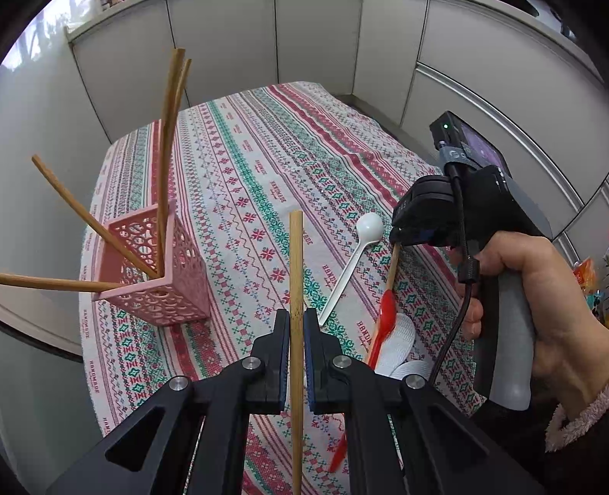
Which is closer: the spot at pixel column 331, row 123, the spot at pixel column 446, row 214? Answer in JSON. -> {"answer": "spot at pixel column 446, row 214"}
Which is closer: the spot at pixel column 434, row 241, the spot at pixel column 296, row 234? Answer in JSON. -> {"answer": "spot at pixel column 296, row 234"}
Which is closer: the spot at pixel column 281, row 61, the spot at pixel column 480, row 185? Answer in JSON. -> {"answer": "spot at pixel column 480, row 185"}
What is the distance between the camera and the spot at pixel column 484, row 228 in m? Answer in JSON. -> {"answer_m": 0.114}
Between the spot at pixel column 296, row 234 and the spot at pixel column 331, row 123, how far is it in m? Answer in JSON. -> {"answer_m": 0.380}
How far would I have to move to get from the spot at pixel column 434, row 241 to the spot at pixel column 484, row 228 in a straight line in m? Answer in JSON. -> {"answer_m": 0.118}
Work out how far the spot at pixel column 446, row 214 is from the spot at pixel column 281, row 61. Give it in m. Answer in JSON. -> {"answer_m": 1.045}
